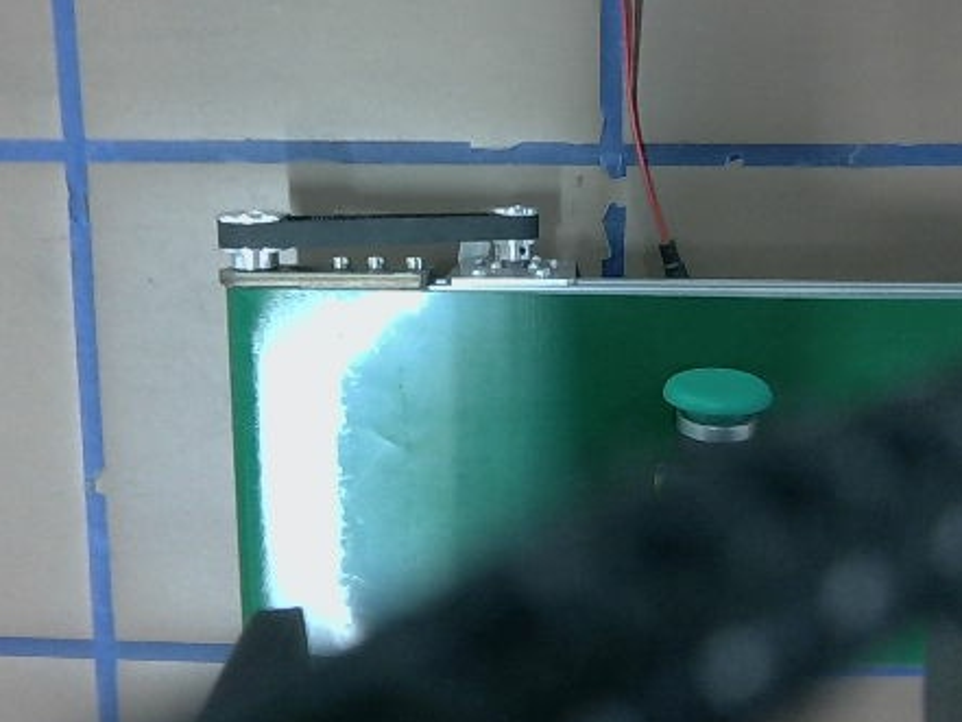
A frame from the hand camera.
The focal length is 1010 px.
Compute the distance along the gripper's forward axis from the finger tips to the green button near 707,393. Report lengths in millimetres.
210 millimetres
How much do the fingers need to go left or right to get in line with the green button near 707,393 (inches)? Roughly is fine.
Right 2 inches
